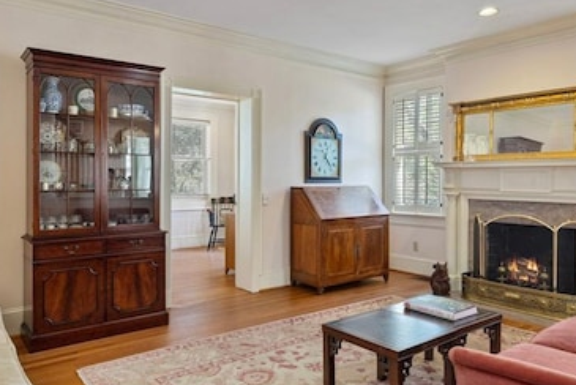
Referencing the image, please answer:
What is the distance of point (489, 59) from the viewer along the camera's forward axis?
5.11 meters

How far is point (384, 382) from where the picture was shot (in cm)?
299

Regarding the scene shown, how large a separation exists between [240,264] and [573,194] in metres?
3.36

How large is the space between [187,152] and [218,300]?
4466 millimetres

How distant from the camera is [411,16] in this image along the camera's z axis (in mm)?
4396

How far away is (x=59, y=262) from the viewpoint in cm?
349

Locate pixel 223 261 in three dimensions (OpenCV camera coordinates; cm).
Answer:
(-99, 104, 727)

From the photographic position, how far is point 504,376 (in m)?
1.77

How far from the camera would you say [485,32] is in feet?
16.0

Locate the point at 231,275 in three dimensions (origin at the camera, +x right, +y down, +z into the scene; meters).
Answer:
(-0.73, 1.06, 6.13)

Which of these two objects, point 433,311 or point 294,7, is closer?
point 433,311

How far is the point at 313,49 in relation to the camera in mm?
5507

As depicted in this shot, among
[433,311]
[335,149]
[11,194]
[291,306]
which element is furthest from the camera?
[335,149]

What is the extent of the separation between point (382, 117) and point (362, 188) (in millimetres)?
1127

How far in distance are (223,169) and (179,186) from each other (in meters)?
0.94

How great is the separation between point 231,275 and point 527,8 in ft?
14.2

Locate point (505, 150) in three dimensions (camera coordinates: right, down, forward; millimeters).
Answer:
(2202, -427, 4938)

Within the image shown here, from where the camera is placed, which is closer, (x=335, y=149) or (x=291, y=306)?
(x=291, y=306)

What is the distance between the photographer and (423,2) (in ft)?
13.2

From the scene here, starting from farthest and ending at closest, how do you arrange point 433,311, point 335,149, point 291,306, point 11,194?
point 335,149 > point 291,306 > point 11,194 > point 433,311

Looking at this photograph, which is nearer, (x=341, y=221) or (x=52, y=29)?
(x=52, y=29)

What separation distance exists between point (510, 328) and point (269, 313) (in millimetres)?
2063

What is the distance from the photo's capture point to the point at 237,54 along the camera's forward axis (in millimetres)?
4938
